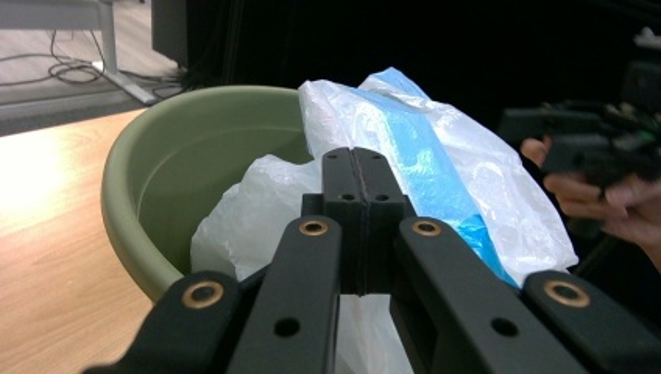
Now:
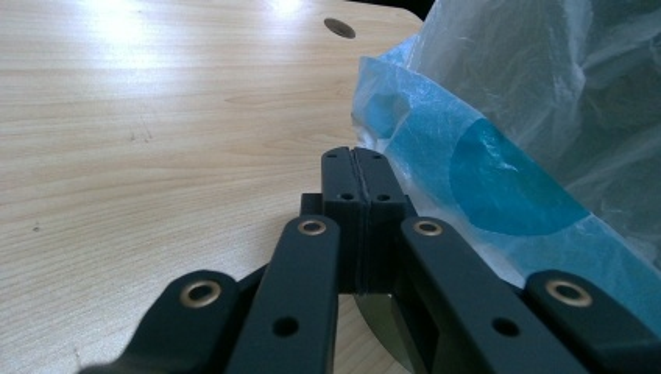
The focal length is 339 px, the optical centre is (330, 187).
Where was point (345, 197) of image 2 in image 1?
on the gripper
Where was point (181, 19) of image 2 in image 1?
out of view
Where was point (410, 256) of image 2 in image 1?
on the gripper
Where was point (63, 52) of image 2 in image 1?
out of view
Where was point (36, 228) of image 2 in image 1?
out of view
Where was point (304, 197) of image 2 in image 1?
on the gripper
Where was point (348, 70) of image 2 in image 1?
hidden
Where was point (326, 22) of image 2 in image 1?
hidden
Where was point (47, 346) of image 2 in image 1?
out of view
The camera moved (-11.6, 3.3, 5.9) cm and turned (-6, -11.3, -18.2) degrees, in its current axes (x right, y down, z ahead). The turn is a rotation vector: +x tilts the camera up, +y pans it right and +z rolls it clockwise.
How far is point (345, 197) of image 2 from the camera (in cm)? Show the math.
Match in image 1: it moves with the camera, so can't triangulate
Estimated depth ≈ 9.2 cm
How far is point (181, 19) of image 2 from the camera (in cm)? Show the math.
Match in image 1: out of view, so can't triangulate
Estimated depth ≈ 33.6 cm
